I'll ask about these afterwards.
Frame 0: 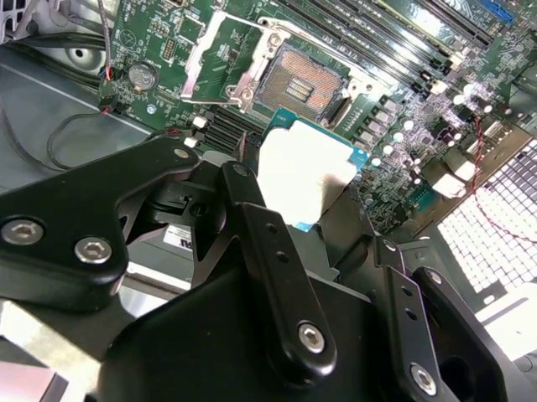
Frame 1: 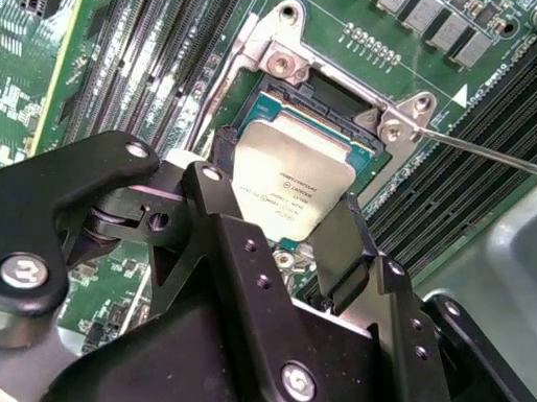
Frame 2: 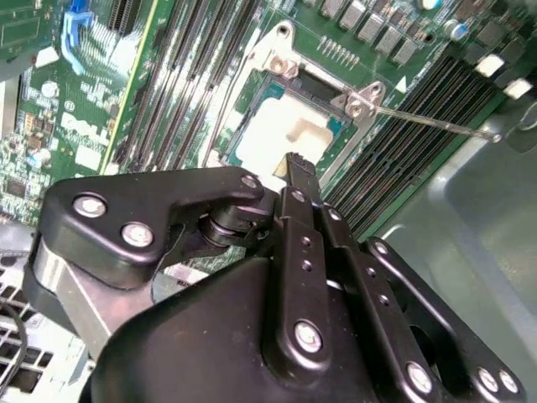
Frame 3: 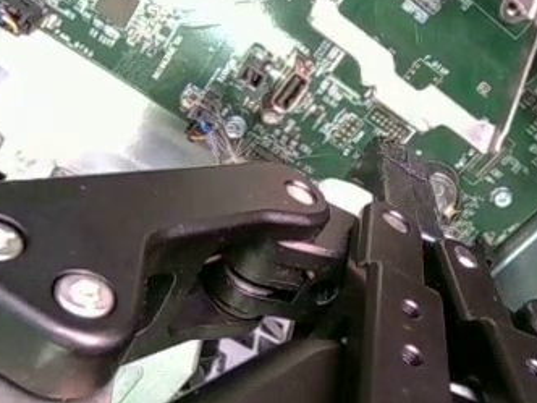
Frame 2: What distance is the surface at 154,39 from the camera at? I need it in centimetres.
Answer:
Estimated at 14.1cm.
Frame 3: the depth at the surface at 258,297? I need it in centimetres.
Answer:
I'd estimate 11.2cm.
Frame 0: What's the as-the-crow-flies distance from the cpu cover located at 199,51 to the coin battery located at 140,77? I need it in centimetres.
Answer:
8.3cm or so.
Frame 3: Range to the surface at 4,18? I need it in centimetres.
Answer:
Looks like 19.2cm.
